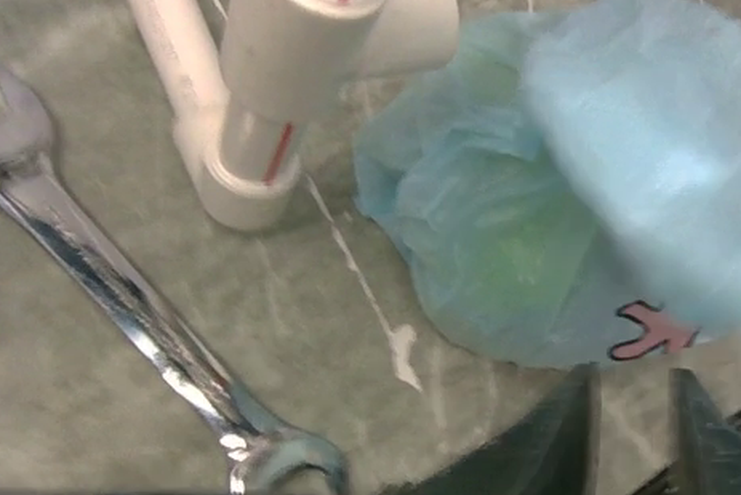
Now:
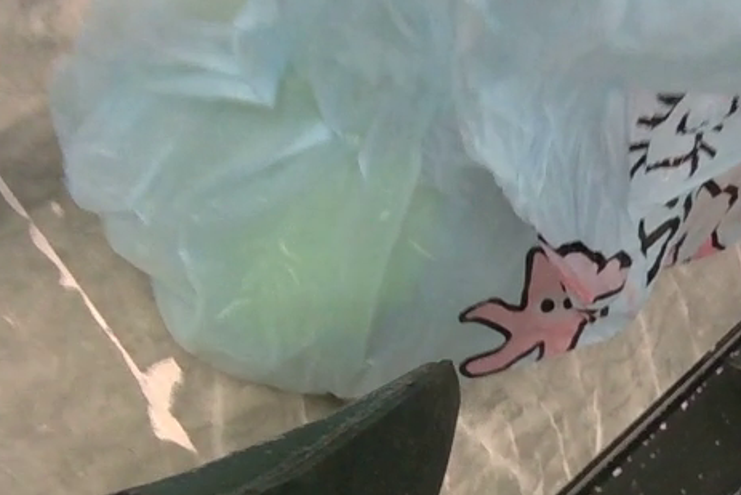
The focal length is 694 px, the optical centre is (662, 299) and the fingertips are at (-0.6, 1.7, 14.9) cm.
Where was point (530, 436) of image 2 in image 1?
[651, 414]
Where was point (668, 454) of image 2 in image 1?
out of view
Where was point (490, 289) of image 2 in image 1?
[640, 293]
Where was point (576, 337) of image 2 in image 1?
[692, 337]
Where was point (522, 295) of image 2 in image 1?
[661, 301]
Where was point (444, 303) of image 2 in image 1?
[608, 300]
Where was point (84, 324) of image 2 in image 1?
[359, 295]
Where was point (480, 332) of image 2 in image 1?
[627, 325]
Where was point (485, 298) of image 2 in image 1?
[635, 300]
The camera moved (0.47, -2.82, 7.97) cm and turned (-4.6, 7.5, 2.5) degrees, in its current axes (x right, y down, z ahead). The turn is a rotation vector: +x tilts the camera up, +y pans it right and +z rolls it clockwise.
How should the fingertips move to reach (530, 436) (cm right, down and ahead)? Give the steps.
Match in image 1: (651, 414)
Lens distortion: small
With the camera's turn undone = (651, 414) rotated by (4.6, -7.5, -2.5) degrees = (564, 361)
Disparity in y = 361 − 436 = -75 px
Pixels from centre = 361 − 299 = 62 px
Depth = (focal length × move down − pixels from centre × move ahead) / disparity = (694 × (-2.82) − 62 × 7.97) / (-75) = (-1957.08 − 494.14) / (-75) = -2451.22 / (-75) = 32.7 cm
Right of the camera = (x − centre x) × depth / focal length = (530 − 662) × 32.7 / 694 = -6.2 cm
Down from the camera = (y − centre y) × depth / focal length = (436 − 299) × 32.7 / 694 = 6.5 cm
From the fingertips = (right, down, depth) − fingertips = (-6.2, 6.5, 32.7) − (-0.6, 1.7, 14.9) = (-5.6, 4.8, 17.8) cm
Is that point where the fingertips would close? no
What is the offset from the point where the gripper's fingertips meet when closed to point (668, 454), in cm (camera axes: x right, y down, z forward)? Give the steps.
Match in image 1: out of view, so can't triangulate
Estimated depth ≈ 37.6 cm
Right of the camera = (x − centre x) × depth / focal length = (668 − 662) × 37.6 / 694 = 0.3 cm
Down from the camera = (y − centre y) × depth / focal length = (454 − 299) × 37.6 / 694 = 8.4 cm
From the fingertips = (right, down, depth) − fingertips = (0.3, 8.4, 37.6) − (-0.6, 1.7, 14.9) = (0.9, 6.7, 22.7) cm
Is that point where the fingertips would close? no
